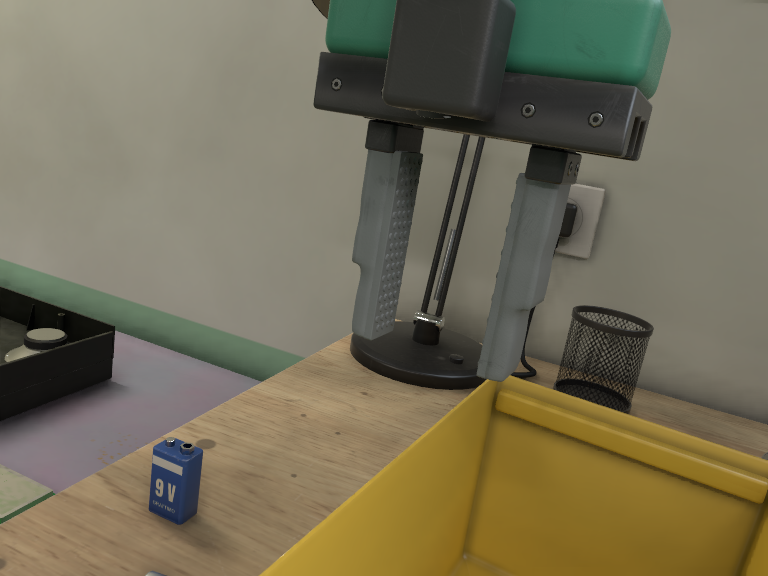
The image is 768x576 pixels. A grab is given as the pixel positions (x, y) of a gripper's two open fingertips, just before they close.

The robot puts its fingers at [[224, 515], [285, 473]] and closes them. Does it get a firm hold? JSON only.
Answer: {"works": false, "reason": "misses"}

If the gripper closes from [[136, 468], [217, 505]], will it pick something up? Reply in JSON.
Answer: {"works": true}

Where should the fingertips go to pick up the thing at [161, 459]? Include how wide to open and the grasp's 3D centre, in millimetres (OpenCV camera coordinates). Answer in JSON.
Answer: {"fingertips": [[138, 510], [208, 467]], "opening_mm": 60, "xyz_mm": [-128, 123, 384]}

